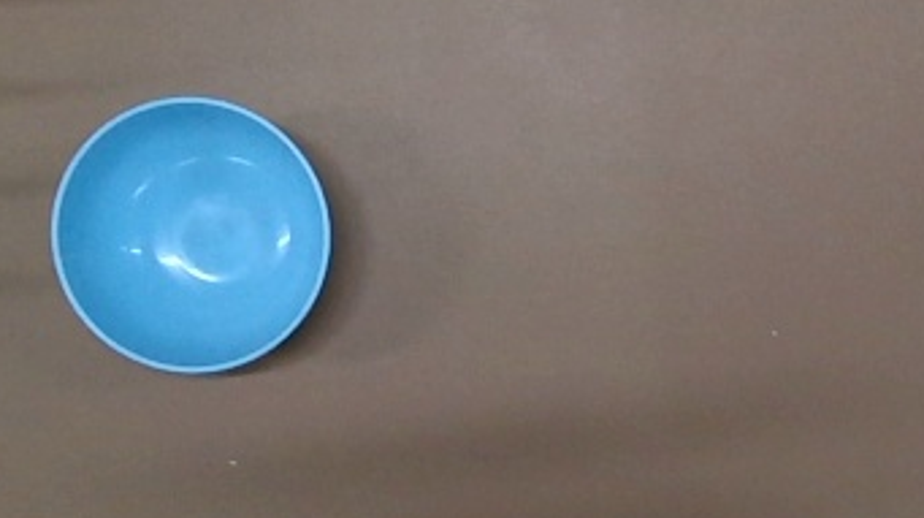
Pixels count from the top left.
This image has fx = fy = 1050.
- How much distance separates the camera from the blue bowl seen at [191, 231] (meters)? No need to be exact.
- Looks like 0.55 meters.
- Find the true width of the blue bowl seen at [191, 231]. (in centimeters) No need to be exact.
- I'd put it at 13 centimeters.
